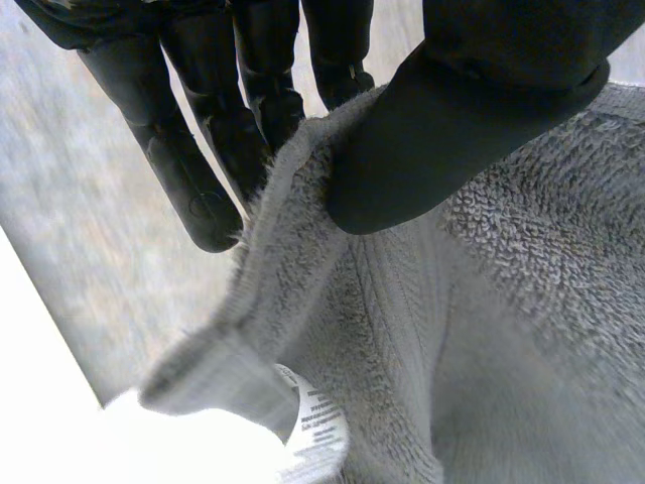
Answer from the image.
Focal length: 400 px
The distance from the camera to the spot at [145, 359] comes out to 563 mm.
The depth at the spot at [17, 435] is 476 mm.
The picture puts the spot at [44, 386] at a depth of 506 mm.
The estimated depth of the spot at [6, 298] from the camera is 488 mm.
